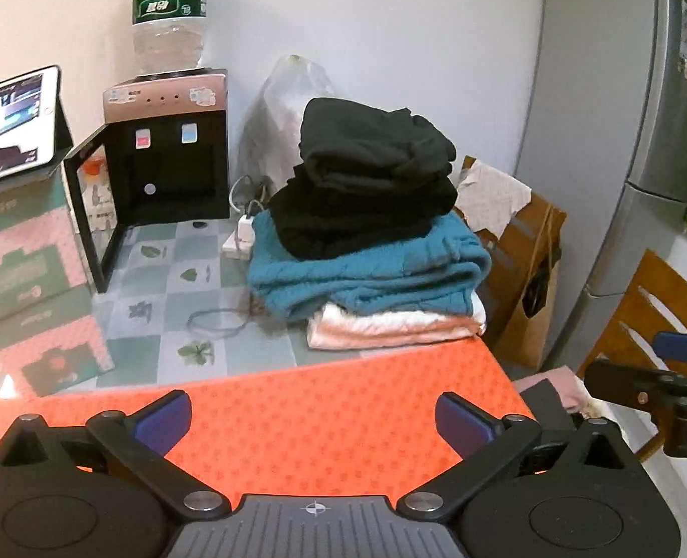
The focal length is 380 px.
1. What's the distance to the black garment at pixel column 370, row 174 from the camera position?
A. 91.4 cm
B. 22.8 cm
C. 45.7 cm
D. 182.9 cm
C.
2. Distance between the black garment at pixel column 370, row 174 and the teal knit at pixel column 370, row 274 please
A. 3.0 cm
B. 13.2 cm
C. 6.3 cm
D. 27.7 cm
B.
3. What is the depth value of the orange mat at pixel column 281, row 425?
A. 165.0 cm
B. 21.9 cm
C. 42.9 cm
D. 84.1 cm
C.
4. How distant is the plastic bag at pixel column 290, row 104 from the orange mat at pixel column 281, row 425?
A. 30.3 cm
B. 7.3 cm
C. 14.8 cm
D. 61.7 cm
D.
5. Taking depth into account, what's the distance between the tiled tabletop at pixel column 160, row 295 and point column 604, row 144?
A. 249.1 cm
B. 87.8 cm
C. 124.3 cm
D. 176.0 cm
C.
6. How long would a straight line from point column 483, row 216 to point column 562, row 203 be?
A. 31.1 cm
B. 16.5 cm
A.
